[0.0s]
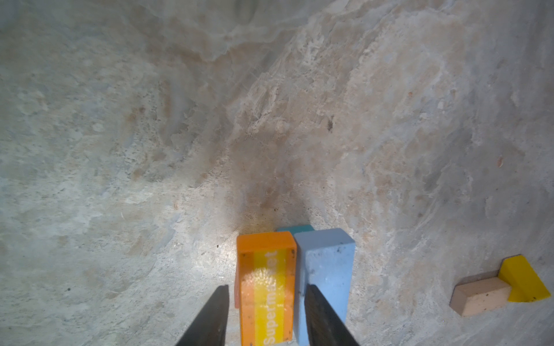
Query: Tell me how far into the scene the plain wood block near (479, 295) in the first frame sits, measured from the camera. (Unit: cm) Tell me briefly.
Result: Approximately 21.0cm.
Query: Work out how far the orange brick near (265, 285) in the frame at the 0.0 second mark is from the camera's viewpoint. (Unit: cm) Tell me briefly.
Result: Maybe 9.4cm.
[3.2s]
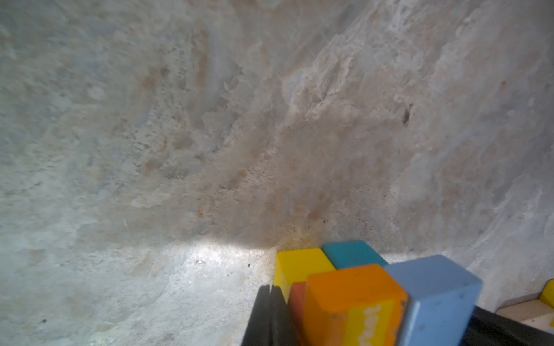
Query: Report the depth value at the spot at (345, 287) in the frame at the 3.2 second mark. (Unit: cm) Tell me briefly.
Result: 6.0cm.
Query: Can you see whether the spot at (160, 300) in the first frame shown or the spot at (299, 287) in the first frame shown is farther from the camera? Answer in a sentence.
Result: The spot at (160, 300) in the first frame shown is the farther one.
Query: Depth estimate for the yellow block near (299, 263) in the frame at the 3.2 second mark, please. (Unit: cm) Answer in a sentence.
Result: The camera is 10.8cm from the yellow block near (299, 263) in the frame at the 3.2 second mark.
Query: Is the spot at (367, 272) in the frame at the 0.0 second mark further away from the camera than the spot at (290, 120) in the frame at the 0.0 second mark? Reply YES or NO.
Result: YES
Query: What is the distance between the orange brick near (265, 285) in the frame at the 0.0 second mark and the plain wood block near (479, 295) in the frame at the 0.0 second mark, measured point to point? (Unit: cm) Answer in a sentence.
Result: I get 26.8cm.
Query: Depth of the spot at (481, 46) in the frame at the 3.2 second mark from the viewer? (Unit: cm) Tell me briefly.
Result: 10.5cm.
